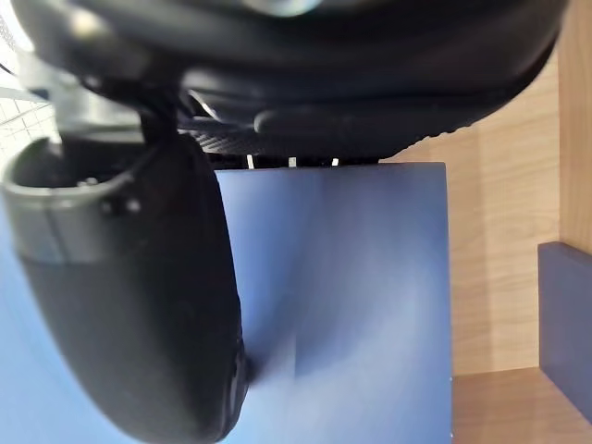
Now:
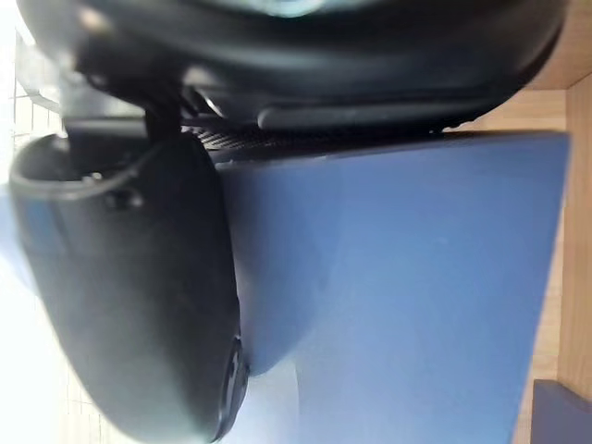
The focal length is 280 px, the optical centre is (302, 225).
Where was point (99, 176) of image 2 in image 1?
on the gripper
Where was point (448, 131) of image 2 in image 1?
on the gripper
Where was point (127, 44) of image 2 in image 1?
on the gripper
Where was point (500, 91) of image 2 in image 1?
on the gripper
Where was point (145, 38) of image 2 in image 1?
on the gripper
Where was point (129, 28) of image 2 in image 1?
on the gripper
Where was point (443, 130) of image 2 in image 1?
on the gripper
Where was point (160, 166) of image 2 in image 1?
on the gripper
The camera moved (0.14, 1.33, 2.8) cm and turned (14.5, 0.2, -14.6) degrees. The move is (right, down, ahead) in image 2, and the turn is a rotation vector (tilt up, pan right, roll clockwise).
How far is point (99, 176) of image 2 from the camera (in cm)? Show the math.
Same point in image 1: it moves with the camera, so can't triangulate
Depth by eye ≈ 4.3 cm
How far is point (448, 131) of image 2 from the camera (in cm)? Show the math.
Same point in image 1: it moves with the camera, so can't triangulate
Depth by eye ≈ 7.5 cm
